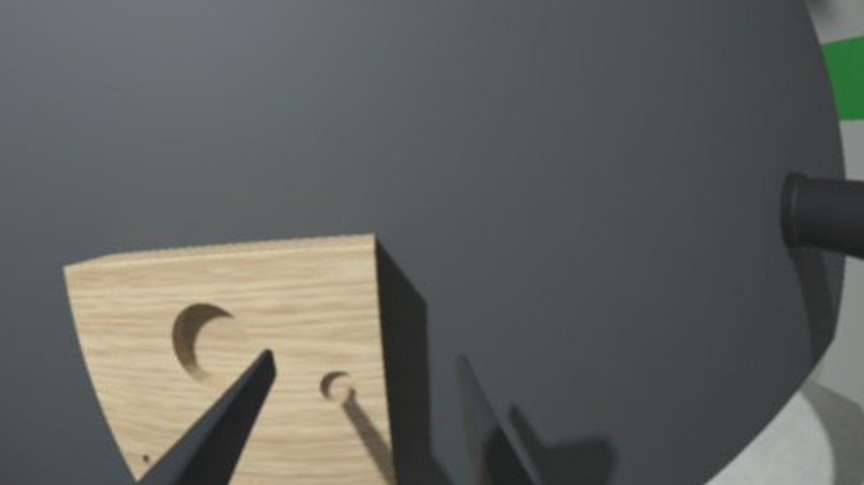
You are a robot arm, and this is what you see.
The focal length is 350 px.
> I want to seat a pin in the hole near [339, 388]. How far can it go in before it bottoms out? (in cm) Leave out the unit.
0.6
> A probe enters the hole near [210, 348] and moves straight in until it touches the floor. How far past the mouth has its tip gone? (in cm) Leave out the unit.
1.1
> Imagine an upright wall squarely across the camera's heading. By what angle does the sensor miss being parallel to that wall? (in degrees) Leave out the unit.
78
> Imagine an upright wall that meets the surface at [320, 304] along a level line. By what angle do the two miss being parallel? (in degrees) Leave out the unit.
90
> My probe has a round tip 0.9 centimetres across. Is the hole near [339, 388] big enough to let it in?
yes
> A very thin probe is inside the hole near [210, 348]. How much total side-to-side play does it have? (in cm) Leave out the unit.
4.3
